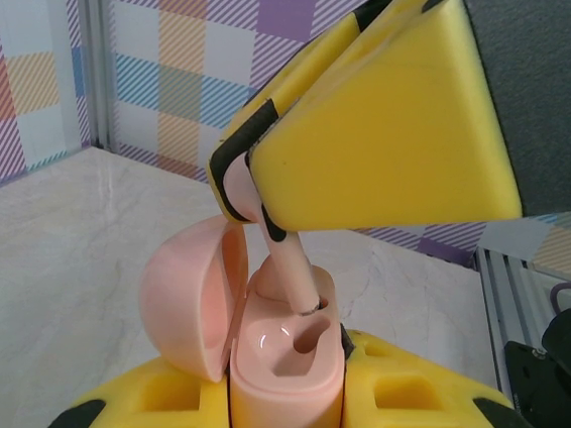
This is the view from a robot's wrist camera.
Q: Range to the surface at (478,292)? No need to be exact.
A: around 0.56 m
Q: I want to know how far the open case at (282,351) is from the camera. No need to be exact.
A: around 0.07 m
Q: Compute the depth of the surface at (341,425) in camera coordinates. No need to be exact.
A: around 0.06 m
